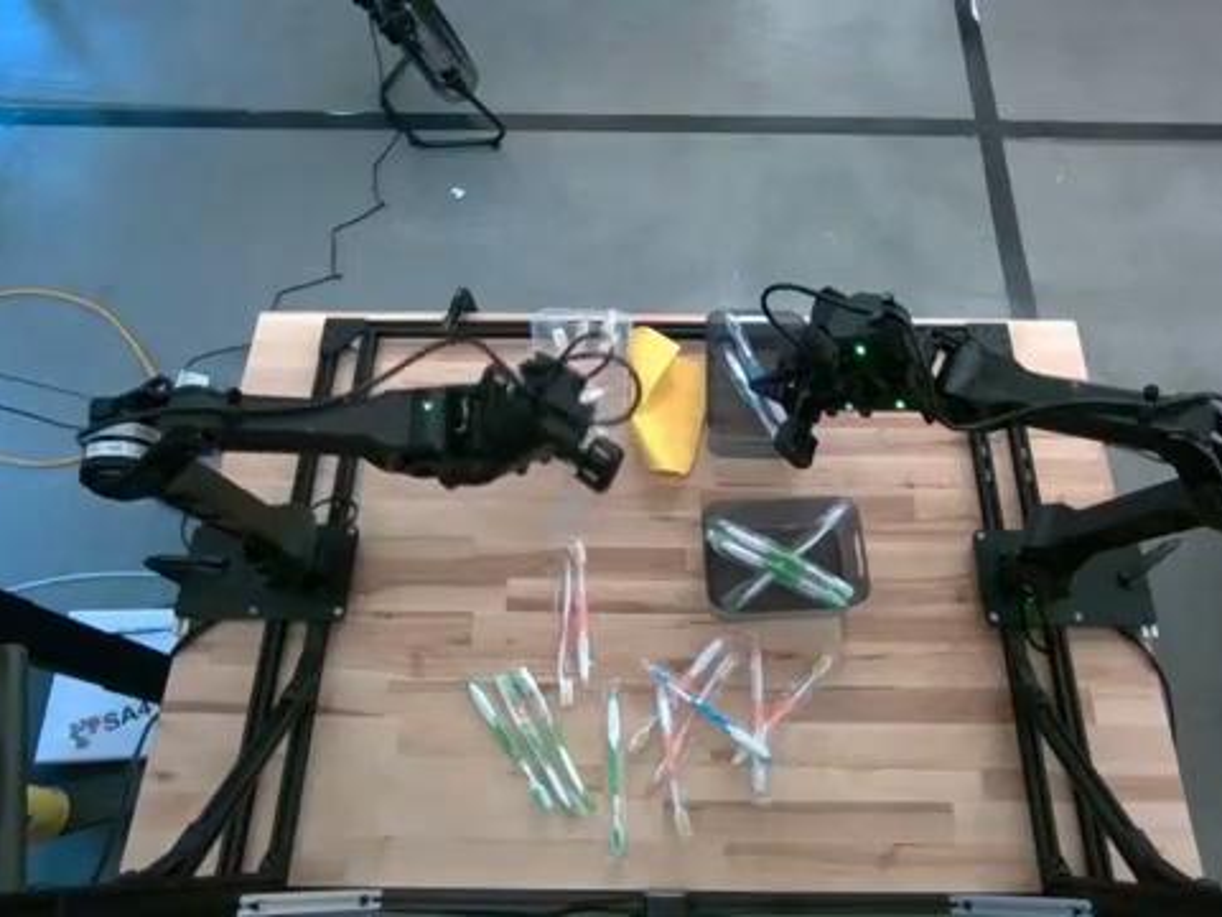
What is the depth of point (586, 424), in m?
0.859
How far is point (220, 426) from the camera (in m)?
0.656
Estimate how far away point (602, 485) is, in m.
0.834
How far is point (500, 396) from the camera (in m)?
0.865
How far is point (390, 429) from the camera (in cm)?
69.9
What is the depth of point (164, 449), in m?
0.657
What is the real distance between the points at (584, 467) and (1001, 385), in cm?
40.9
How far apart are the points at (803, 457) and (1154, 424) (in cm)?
32.0
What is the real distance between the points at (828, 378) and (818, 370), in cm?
1.5
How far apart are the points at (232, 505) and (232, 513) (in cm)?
0.8
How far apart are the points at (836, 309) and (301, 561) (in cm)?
65.9
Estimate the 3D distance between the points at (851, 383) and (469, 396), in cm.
38.4
